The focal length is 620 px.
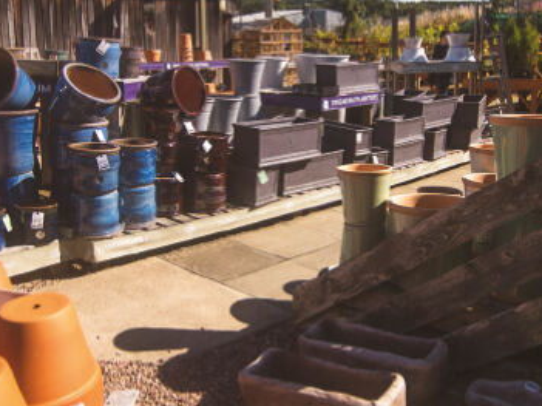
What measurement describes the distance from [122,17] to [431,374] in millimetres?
12702

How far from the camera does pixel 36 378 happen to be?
2.16 m

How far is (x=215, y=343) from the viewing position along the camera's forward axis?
384cm

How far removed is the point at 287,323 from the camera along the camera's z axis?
409 centimetres

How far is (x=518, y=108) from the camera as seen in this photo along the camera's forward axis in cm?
1110

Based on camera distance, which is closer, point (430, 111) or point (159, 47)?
point (430, 111)

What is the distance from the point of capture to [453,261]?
3431 millimetres

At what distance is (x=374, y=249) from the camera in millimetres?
3411

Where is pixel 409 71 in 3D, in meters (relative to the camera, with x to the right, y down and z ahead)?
(2.32, -2.20, 10.16)

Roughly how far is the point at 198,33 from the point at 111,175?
11224mm

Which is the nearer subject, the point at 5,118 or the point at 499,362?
the point at 499,362

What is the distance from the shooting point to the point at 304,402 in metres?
2.83

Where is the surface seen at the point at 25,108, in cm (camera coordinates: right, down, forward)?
(-193, -75, 486)

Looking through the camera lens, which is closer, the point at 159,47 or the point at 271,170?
the point at 271,170

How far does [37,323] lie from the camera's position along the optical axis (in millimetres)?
2133

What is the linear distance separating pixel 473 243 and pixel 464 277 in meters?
0.41

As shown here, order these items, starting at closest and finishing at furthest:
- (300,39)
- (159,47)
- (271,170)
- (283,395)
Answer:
(283,395)
(271,170)
(159,47)
(300,39)

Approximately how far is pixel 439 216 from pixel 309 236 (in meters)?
2.91

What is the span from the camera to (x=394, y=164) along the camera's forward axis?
7.71 meters

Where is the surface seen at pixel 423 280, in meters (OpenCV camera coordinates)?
(0.84, 0.42, 3.43)

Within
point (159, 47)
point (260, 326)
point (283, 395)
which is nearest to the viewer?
point (283, 395)

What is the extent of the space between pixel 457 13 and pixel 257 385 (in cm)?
2678

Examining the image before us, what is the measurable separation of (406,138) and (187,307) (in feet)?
14.5
